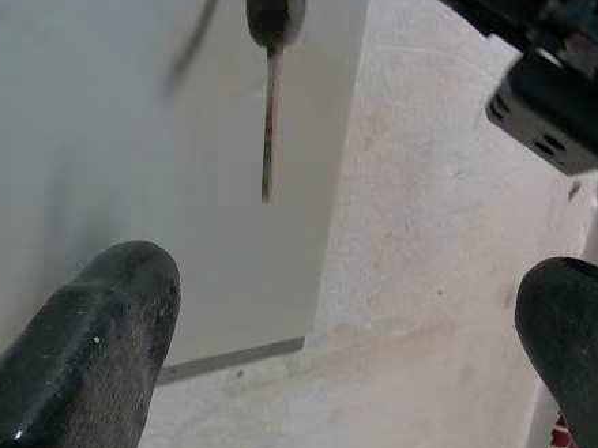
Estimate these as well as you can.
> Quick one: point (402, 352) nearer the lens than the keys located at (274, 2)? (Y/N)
N
